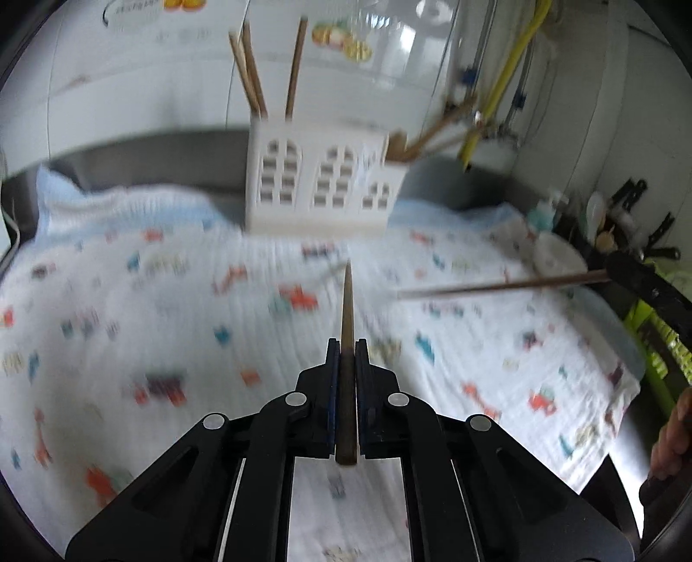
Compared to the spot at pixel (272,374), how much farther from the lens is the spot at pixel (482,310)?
By about 11 centimetres.
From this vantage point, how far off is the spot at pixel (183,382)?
Around 15 centimetres.
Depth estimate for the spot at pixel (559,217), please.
The spot at pixel (559,217) sits about 45 centimetres away.
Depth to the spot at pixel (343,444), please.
That's 7 centimetres.
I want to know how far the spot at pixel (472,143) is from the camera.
Roughly 45 centimetres from the viewpoint.
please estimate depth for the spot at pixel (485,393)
Its depth is about 20 centimetres.
